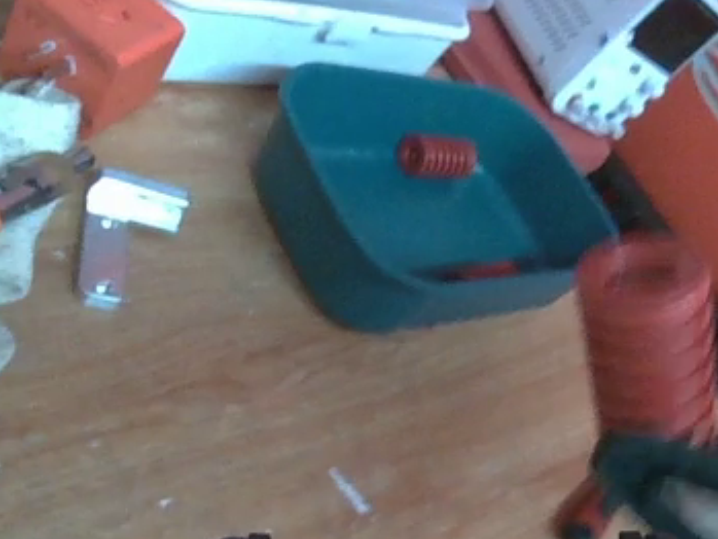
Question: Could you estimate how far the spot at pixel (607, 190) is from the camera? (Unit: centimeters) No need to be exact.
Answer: About 73 cm.

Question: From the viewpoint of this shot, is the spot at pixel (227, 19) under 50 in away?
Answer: yes

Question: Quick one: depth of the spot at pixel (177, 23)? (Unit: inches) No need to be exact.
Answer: Close to 17 in.

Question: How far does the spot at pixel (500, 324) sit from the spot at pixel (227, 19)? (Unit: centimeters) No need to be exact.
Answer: My estimate is 25 cm.

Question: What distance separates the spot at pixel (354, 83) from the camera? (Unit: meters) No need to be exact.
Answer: It's 0.50 m away.

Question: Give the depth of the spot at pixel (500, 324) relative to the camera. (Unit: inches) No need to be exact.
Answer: It's about 21 in away.

